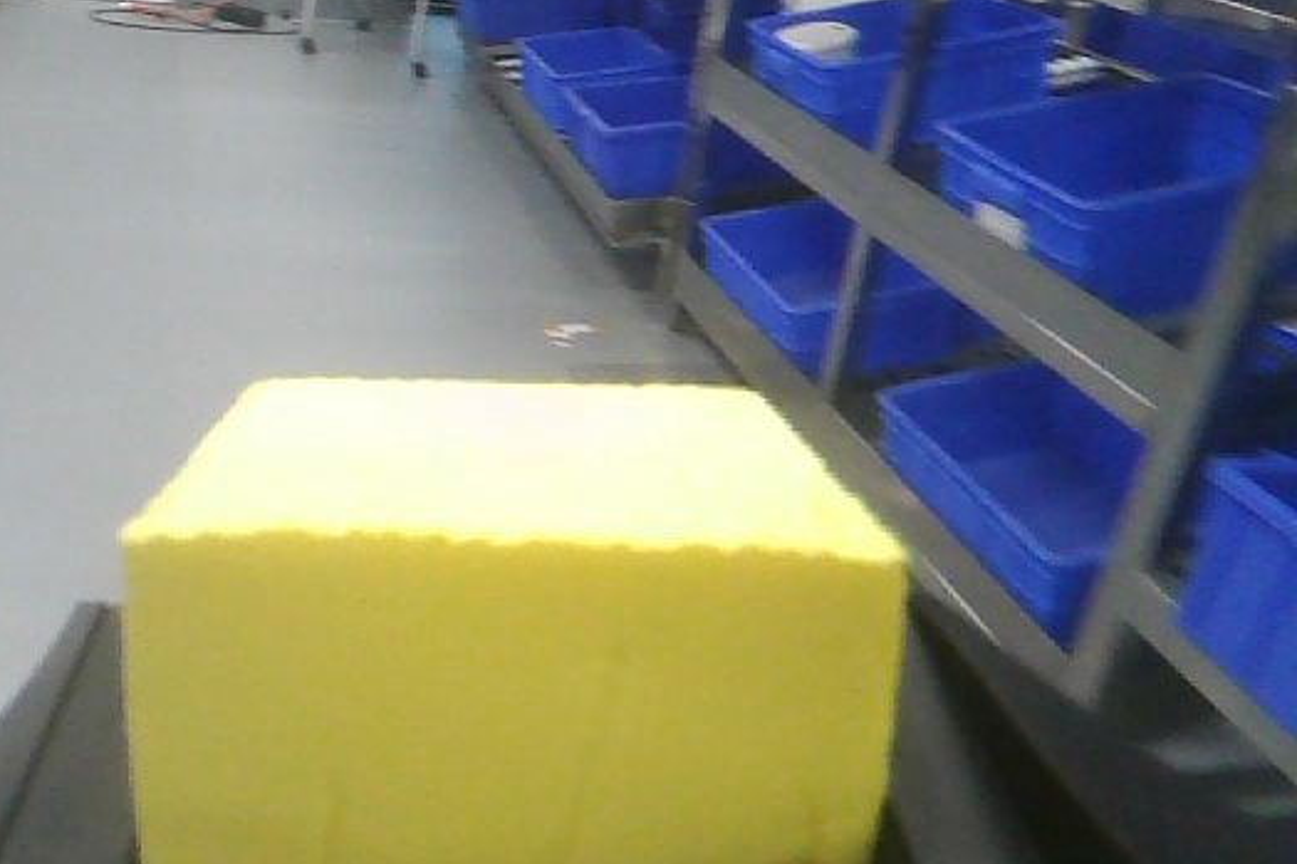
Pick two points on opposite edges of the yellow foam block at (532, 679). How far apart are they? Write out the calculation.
True size ≈ 5.0 cm
Edge pixels: (124, 679), (897, 679)
Size in pixels = 897 - 124 = 773 px
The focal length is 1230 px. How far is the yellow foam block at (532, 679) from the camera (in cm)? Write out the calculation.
Distance from the camera = focal length * true size / size in pixels = 1230 * 5.0 / 773 = 8.0 cm
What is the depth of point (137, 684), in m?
0.077
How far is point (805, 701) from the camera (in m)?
0.080
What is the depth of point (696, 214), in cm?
232.7
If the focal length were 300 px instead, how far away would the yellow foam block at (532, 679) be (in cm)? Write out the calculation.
Distance from the camera = focal length * true size / size in pixels = 300 * 5.0 / 773 = 1.9 cm
